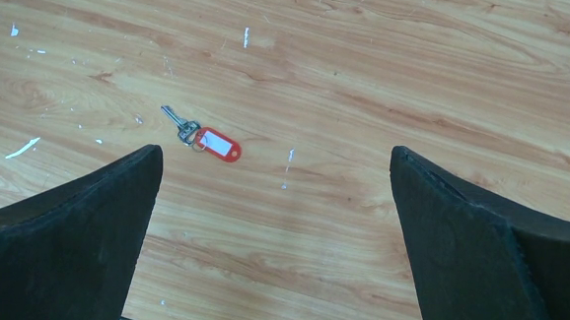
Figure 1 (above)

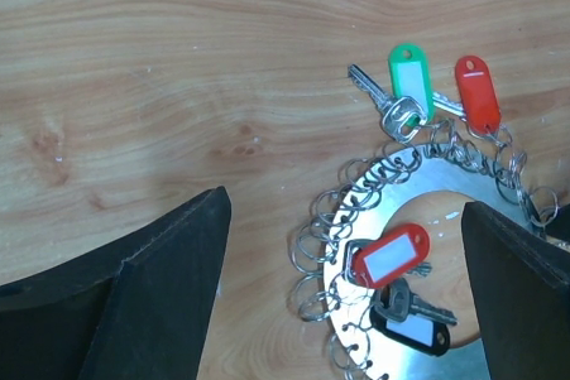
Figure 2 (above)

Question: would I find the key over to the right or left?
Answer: Right.

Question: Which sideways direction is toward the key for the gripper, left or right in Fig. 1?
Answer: Left.

